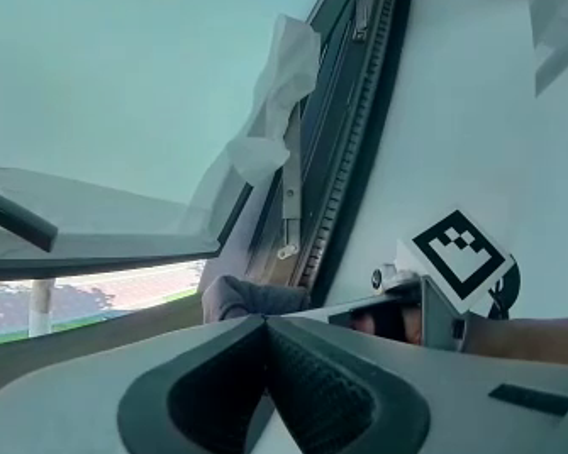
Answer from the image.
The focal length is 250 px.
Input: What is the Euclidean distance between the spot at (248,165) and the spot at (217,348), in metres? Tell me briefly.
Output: Somewhere around 0.293 meters.
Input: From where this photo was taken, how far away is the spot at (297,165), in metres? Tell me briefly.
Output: It's roughly 0.400 meters from the lens.
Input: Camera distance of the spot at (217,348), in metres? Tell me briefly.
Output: Estimated at 0.083 meters.
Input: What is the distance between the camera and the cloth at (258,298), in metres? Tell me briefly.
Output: Roughly 0.194 meters.
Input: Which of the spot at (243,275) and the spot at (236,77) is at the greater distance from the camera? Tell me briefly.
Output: The spot at (243,275) lies farther out.
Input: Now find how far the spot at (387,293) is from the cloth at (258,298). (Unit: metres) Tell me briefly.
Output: Approximately 0.093 meters.
